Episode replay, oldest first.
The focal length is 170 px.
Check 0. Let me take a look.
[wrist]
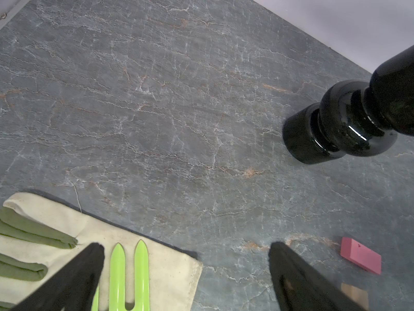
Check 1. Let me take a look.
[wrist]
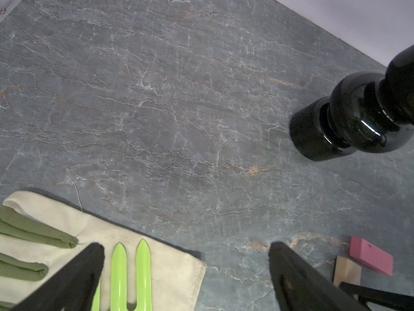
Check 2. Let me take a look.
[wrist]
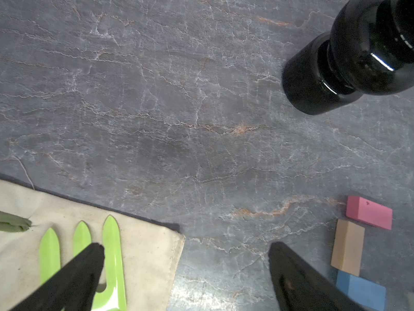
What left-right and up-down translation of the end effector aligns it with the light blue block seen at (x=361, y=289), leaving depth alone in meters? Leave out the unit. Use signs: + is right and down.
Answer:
[+0.225, +0.154]
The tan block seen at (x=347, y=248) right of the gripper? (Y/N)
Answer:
Y
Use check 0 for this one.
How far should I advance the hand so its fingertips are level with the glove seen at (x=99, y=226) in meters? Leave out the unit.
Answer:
0.087
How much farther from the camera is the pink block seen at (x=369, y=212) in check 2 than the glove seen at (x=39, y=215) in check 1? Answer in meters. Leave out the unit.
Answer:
0.046
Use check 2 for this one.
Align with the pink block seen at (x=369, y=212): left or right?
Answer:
right
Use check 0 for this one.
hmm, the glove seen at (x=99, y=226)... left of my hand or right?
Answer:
left
